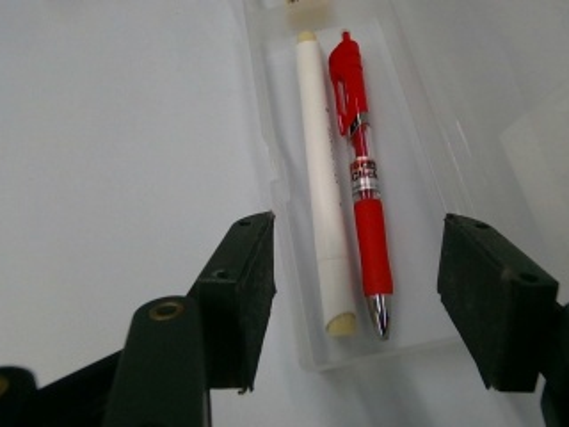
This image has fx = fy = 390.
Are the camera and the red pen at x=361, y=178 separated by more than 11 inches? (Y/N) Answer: N
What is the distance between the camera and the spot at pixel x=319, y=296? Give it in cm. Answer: 15.6 centimeters
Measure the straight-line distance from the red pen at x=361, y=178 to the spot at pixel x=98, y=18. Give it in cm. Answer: 19.6 centimeters
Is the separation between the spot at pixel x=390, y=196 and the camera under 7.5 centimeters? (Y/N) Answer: N
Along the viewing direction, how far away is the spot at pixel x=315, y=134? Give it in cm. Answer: 17.3 centimeters
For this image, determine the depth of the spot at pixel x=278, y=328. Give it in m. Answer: 0.154 meters
